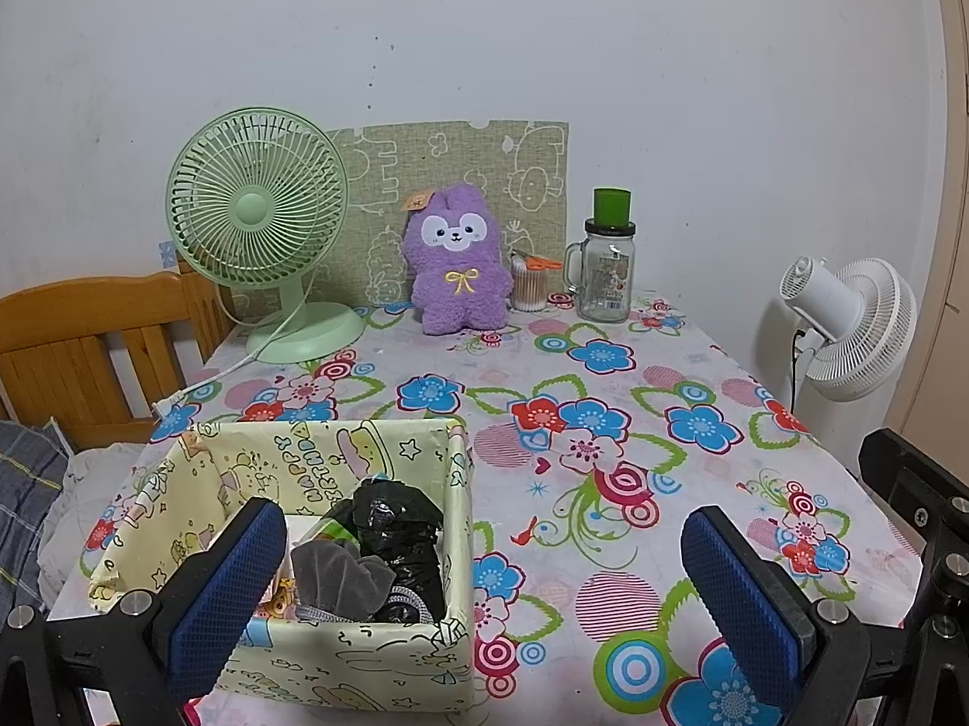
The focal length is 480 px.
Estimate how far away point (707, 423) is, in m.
0.44
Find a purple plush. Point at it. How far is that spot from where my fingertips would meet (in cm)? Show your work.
Where the fingertips would meet: at (479, 490), depth ≈ 13.1 cm
Purple plush: at (455, 258), depth ≈ 62.7 cm
Forward = object depth - fingertip depth = 62.7 - 13.1 = 49.6 cm
Right of the fingertips ≈ -3.3 cm
Down from the fingertips ≈ -17.9 cm
Straight-line distance = sqrt(forward^2 + right^2 + down^2) = sqrt(49.6^2 + (-3.3)^2 + (-17.9)^2) = 52.8 cm
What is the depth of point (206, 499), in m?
0.29
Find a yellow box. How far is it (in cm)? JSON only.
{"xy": [352, 666], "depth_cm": 17.5}
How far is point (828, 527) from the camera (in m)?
0.30
